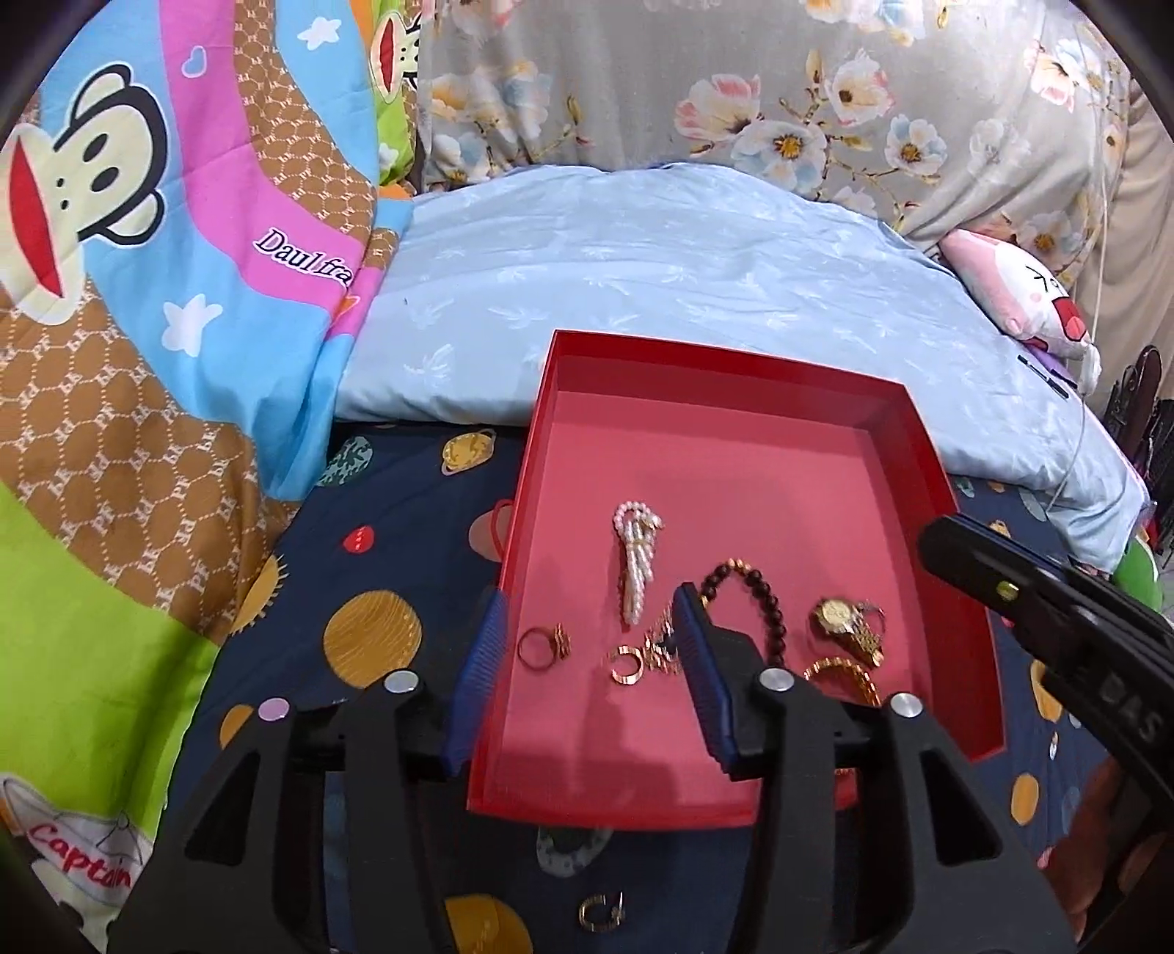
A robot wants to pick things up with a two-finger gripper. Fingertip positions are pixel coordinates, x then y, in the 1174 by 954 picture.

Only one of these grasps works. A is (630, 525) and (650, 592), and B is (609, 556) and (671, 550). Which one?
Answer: B

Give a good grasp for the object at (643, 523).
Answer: [[602, 558], [677, 556]]

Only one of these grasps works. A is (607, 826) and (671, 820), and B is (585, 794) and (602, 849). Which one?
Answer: B

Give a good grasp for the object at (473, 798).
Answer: [[597, 855], [616, 786]]

